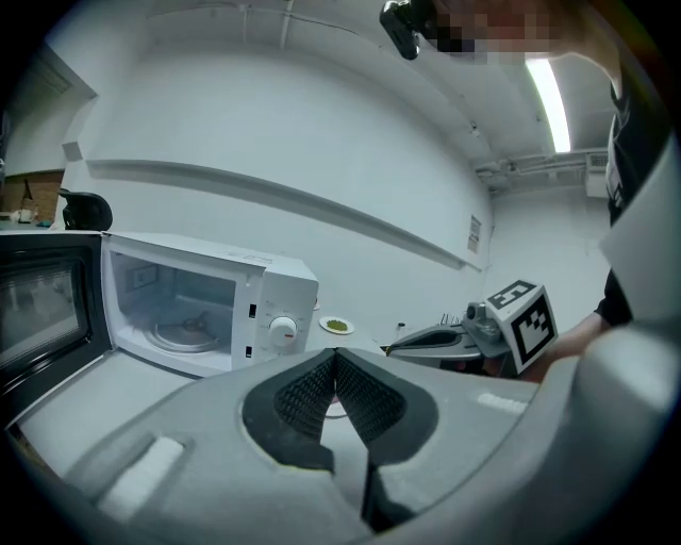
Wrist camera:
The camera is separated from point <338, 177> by 4 ft.
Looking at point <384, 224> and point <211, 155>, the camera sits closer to point <211, 155>.
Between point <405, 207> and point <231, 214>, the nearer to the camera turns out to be point <231, 214>.
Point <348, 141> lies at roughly 4 ft from the camera.
